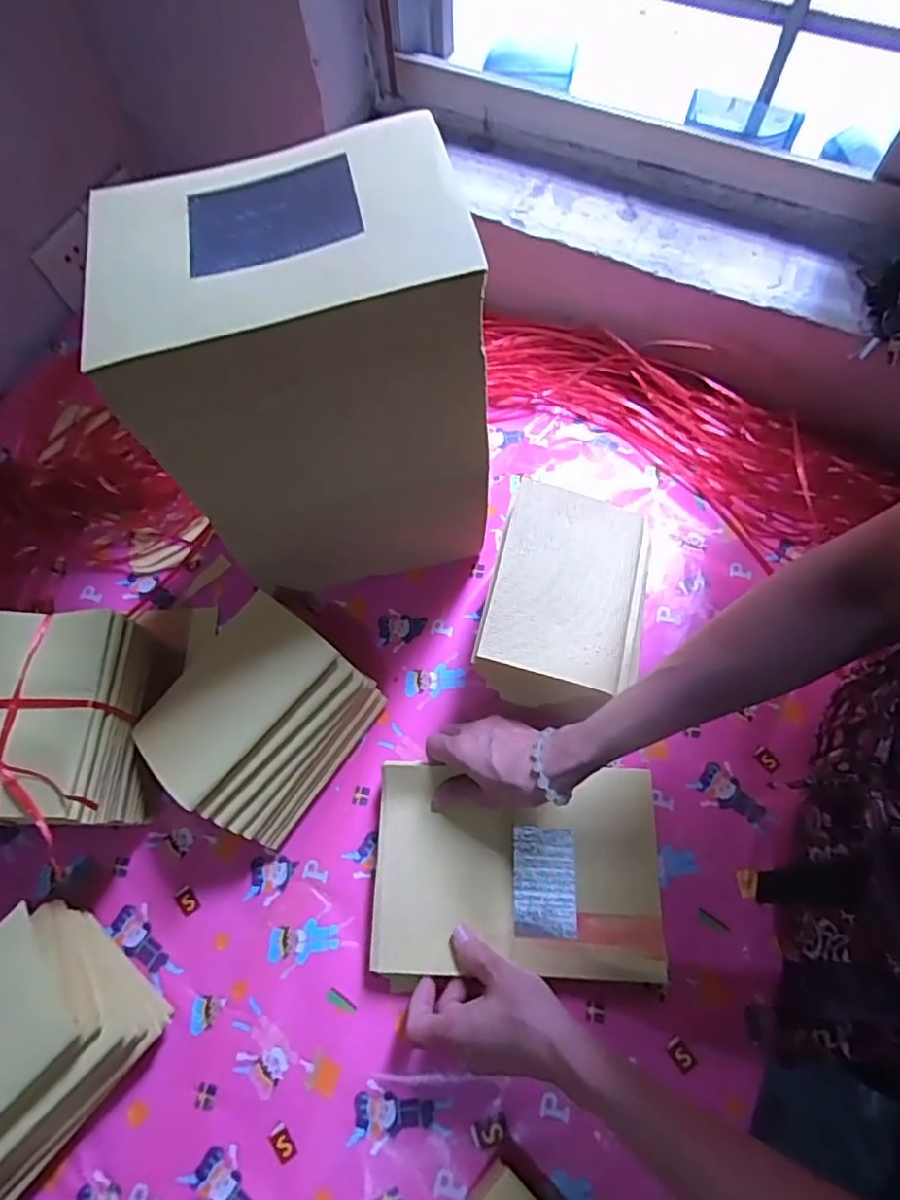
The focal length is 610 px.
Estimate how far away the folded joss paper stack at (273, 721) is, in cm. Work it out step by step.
Opposite edges: (315, 632), (183, 809)
Real size: about 19.3 cm
Size in pixels = sqrt((315 - 183)^2 + (809 - 632)^2) = 221 px
Distance from the camera = focal length * real size / size in pixels = 610 * 19.3 / 221 = 53.3 cm
